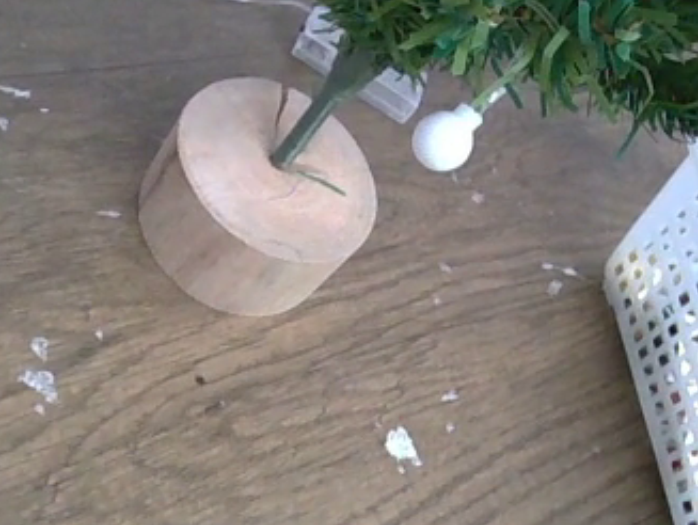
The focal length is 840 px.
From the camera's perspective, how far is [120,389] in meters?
0.32

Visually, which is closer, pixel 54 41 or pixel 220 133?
pixel 220 133

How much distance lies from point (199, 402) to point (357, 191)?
11.5cm

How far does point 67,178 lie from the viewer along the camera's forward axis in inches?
14.05

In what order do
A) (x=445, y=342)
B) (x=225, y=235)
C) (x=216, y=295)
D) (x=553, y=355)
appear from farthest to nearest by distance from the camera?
(x=553, y=355) > (x=445, y=342) > (x=216, y=295) > (x=225, y=235)

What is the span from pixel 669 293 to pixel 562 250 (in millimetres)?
79

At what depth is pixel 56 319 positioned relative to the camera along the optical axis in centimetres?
32.0

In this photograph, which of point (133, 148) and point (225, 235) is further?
point (133, 148)

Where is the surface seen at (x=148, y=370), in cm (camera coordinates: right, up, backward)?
(-8.1, -4.4, -33.1)

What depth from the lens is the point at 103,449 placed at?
0.997ft

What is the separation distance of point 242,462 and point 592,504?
0.626ft

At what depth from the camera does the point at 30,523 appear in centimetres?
27.6

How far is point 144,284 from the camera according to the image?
350 millimetres

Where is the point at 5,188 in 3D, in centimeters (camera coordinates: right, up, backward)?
(-14.3, 3.1, -33.8)

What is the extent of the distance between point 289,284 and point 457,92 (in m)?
0.24

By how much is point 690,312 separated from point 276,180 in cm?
22.3

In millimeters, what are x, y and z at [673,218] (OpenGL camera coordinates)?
(165, 22, -451)

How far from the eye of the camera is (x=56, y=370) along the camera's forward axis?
310 millimetres

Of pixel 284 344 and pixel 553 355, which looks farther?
pixel 553 355

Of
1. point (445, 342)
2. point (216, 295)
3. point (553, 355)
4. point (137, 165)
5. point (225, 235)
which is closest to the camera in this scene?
point (225, 235)

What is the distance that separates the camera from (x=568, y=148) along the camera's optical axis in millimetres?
572

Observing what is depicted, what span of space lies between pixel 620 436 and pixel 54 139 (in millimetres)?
326

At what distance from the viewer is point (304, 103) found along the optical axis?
0.38 metres
